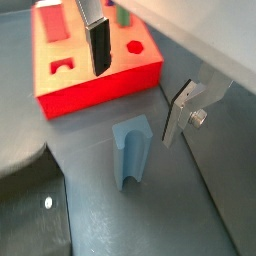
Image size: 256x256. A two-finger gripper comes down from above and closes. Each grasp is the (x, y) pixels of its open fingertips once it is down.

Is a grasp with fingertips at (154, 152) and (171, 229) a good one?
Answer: No

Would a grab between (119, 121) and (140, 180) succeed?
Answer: Yes

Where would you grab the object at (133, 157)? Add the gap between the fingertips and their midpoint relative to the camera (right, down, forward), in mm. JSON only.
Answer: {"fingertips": [[96, 169], [158, 129]], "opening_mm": 87, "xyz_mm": [6, 19, 189]}

